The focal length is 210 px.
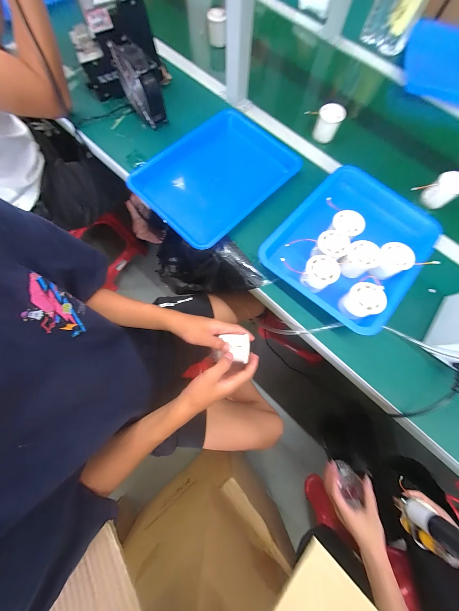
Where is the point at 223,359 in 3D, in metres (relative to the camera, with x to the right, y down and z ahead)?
(-0.009, 0.096, 0.384)

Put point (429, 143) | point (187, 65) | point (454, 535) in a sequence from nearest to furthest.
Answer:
point (454, 535) < point (187, 65) < point (429, 143)

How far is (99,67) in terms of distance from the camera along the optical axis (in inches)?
19.54

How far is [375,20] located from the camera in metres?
0.624

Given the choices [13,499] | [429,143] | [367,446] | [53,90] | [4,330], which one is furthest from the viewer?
[367,446]

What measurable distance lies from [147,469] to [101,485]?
902 mm

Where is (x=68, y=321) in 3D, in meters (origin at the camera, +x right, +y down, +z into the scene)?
(-0.223, 0.021, 0.300)

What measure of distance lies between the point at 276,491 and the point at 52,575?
0.930m

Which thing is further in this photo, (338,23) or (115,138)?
(338,23)

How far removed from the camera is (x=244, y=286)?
687 millimetres

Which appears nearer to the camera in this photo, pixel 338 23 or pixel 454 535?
pixel 454 535

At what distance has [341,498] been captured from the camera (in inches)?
18.30

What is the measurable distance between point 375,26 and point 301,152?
54.1 centimetres

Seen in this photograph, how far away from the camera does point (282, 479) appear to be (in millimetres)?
915

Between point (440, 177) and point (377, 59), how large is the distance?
0.540m

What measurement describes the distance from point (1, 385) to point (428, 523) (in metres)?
0.533

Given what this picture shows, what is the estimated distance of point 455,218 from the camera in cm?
53.0

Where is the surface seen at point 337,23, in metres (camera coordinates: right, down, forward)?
(0.399, -1.037, 0.745)

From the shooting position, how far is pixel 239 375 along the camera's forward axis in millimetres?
395

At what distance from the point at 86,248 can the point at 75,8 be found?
0.980 metres

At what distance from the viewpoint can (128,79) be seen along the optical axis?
0.470 metres

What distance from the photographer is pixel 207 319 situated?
1.390 feet

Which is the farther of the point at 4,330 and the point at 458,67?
the point at 458,67
